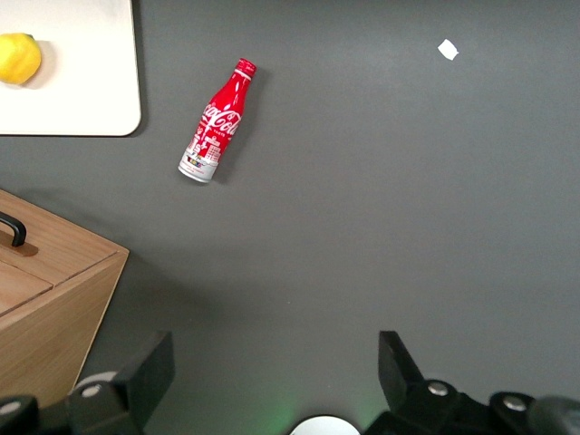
1. Which of the two, the tray at (90, 100) or the surface at (300, 352), is further from the camera?
The surface at (300, 352)
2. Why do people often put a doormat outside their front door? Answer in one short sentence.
It lets people wipe dirt off their shoes before going inside.
3. Report the depth value at the bottle at (217, 121). Give it in centimetres.
49.1cm
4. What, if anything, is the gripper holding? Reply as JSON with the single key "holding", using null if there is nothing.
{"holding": null}
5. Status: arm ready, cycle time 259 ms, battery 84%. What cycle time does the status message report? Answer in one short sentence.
The reported cycle time is 259 ms.
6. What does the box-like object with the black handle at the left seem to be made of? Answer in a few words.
Light brown wood
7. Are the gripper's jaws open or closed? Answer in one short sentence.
The gripper's jaws are open.
